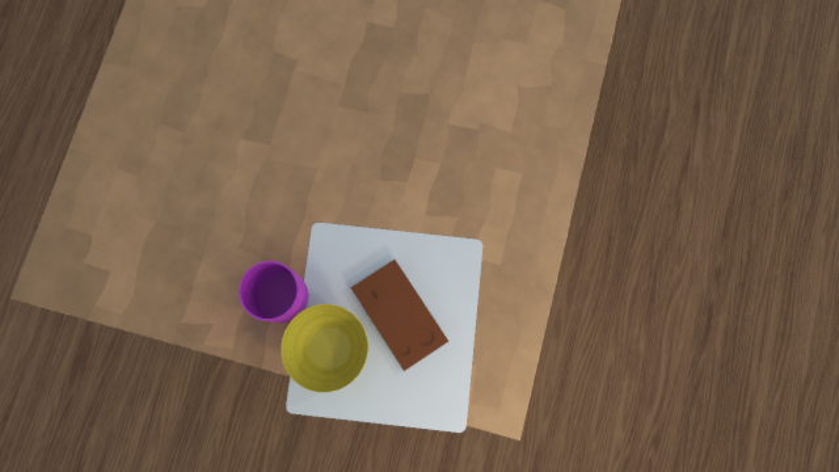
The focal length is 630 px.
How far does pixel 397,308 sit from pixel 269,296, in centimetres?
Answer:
22.6 cm
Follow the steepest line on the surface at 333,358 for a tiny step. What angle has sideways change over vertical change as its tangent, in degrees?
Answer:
90°
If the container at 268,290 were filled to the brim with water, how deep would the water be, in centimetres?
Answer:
10.0 cm
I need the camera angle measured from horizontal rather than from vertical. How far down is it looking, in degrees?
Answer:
79°
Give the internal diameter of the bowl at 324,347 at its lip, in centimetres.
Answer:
14.0 cm
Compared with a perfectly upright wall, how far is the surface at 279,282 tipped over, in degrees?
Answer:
90°
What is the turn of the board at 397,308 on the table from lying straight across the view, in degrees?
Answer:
57°
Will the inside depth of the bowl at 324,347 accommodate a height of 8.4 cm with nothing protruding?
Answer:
No
